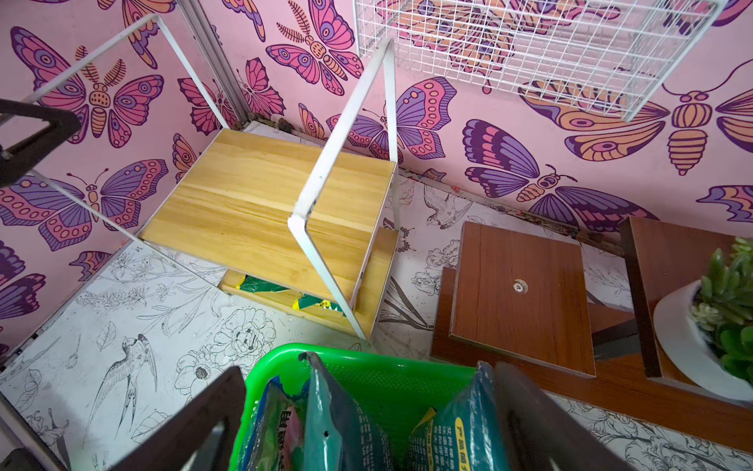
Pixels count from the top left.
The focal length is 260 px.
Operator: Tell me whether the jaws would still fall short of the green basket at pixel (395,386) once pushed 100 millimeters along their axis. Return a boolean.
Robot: True
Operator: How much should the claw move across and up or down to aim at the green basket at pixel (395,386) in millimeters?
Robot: 35 to the right, 265 down
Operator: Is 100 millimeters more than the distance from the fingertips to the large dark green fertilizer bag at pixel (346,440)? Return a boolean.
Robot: True
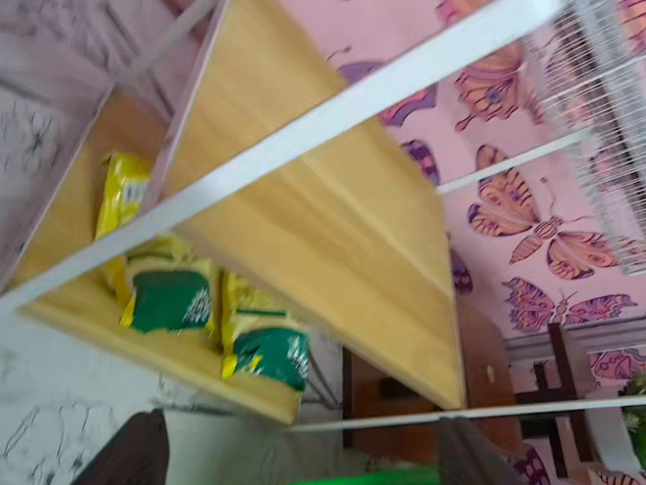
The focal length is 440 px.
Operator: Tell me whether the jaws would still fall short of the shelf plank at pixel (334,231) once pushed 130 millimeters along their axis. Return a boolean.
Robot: True
